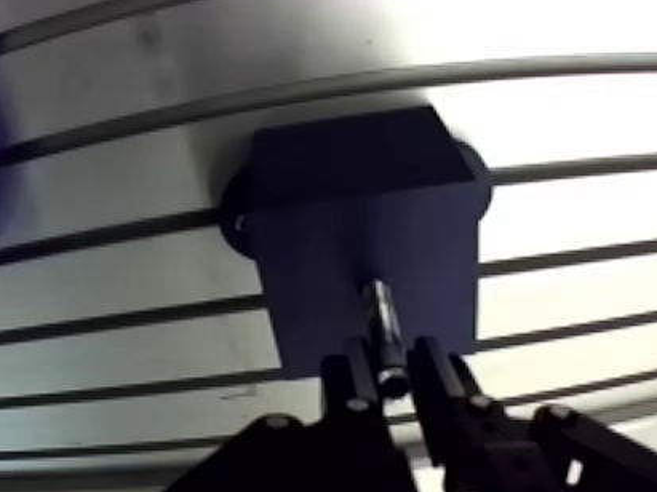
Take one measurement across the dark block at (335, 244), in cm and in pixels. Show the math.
Physical span ≈ 7.6 cm
Endpoints: (248, 257), (479, 223)
Span in pixels = sqrt((479 - 248)^2 + (257 - 223)^2) = 233 px
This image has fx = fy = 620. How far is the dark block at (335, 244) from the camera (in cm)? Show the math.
Distance from the camera = focal length * physical span / span in pixels = 620 * 7.6 / 233 = 20.2 cm
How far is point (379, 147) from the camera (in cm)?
21.2
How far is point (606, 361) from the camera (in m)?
0.326
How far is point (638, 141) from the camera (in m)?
0.241
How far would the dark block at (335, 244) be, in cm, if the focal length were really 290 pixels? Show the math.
Distance from the camera = focal length * physical span / span in pixels = 290 * 7.6 / 233 = 9.5 cm
